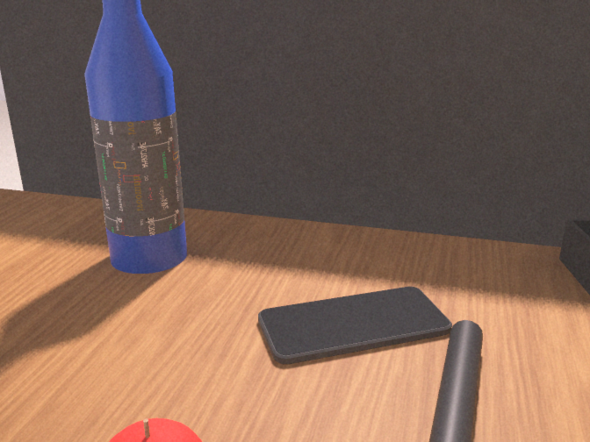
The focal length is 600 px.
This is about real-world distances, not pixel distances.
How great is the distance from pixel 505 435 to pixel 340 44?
1.595 ft

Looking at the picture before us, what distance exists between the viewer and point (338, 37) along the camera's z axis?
70.7cm

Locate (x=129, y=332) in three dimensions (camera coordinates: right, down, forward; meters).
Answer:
(-0.135, 0.091, 0.495)

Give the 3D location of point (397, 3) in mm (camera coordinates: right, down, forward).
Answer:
(116, -248, 675)

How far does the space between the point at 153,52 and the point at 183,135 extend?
0.285 m

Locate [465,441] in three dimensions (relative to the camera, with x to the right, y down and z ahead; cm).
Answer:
(10.0, 13.0, 34.7)

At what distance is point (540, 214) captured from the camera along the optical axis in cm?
72.2

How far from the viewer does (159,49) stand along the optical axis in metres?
0.541

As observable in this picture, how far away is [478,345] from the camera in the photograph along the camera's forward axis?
437 millimetres

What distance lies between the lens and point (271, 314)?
1.650ft

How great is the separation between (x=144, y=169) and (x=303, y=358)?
0.749 ft

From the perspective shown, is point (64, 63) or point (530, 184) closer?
point (530, 184)

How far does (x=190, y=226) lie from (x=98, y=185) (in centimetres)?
25.4

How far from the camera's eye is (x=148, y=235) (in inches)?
22.59

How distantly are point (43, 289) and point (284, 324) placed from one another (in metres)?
0.234

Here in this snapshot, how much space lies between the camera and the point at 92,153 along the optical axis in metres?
0.861

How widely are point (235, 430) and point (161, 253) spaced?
0.786ft

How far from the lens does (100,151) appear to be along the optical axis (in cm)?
55.0

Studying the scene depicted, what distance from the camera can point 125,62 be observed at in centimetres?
51.6
